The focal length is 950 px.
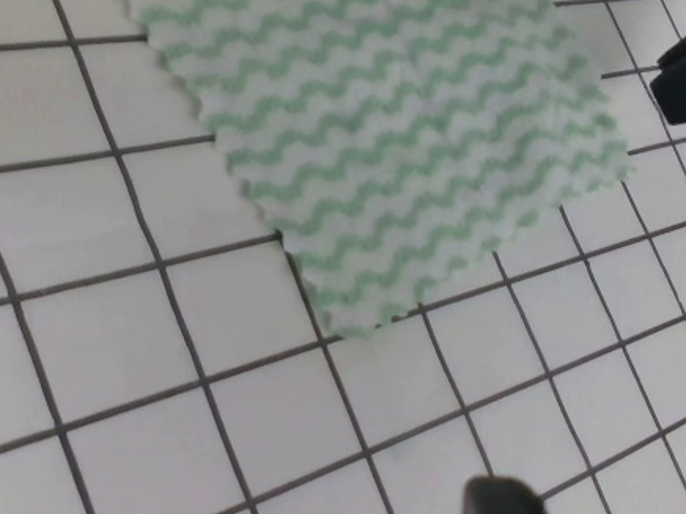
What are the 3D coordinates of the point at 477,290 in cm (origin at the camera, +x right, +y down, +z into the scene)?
(5.1, 1.3, 36.7)

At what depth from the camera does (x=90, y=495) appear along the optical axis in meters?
0.257

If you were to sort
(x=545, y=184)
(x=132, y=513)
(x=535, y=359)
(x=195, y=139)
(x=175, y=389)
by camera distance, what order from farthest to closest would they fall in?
(x=545, y=184) → (x=535, y=359) → (x=195, y=139) → (x=175, y=389) → (x=132, y=513)

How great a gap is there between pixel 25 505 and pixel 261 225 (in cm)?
12.2

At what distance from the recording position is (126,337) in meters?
0.281

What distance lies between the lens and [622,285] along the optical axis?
41.3 cm

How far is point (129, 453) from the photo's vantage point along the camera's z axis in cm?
26.8

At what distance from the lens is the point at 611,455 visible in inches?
14.70

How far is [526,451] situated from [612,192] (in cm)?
14.0

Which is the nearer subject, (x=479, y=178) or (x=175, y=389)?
(x=175, y=389)

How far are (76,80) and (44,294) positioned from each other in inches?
2.96

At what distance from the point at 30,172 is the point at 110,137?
0.031 metres

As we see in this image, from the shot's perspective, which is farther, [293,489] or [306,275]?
[306,275]

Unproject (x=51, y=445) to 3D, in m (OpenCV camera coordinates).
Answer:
(-0.081, 0.052, 0.257)

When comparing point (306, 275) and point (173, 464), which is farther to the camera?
point (306, 275)

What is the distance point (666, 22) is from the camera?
509mm

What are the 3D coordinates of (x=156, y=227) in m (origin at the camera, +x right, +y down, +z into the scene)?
(-0.059, -0.010, 0.301)

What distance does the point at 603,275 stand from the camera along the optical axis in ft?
1.343

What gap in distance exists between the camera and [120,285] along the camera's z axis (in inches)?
11.27

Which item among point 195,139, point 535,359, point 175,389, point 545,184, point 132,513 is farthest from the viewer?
point 545,184

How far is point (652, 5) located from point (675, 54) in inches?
4.49

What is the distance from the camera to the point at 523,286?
1.250 feet

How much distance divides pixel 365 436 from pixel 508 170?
14.2 cm
